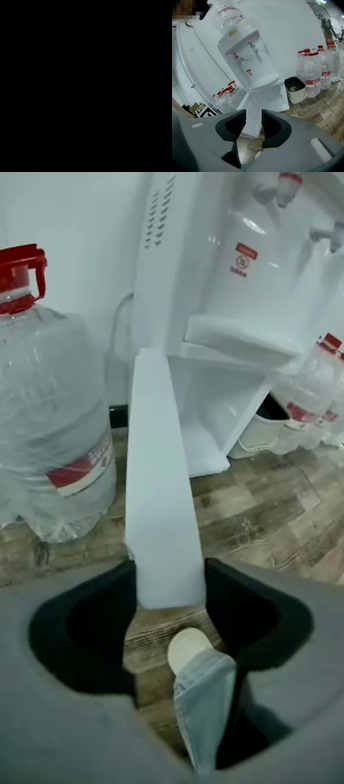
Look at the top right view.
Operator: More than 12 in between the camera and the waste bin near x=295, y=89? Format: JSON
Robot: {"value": true}
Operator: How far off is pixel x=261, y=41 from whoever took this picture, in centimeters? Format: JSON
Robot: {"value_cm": 22}
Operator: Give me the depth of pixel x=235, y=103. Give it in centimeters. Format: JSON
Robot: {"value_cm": 45}
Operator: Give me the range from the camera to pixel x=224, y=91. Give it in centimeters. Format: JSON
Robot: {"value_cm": 40}
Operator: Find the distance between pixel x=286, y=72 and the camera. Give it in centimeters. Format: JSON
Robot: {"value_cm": 56}
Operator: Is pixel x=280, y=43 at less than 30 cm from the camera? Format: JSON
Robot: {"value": false}
